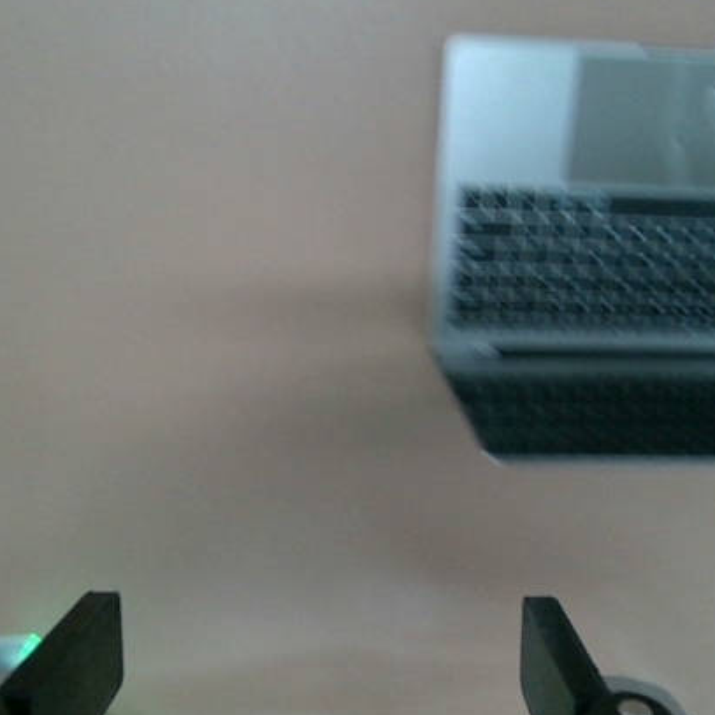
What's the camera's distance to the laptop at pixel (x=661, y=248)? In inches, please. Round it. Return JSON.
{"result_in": 19}
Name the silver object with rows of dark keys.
an open laptop
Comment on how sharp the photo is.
blurry and grainy
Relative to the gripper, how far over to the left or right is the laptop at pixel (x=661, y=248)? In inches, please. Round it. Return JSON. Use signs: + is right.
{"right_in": 9}
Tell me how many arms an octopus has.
An octopus has eight arms.
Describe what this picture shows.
A blurry view past two dark gripper fingers shows an open silver laptop, seen upside down, on a plain beige surface.
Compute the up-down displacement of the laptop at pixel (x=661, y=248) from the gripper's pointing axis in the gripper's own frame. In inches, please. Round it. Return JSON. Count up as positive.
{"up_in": 4}
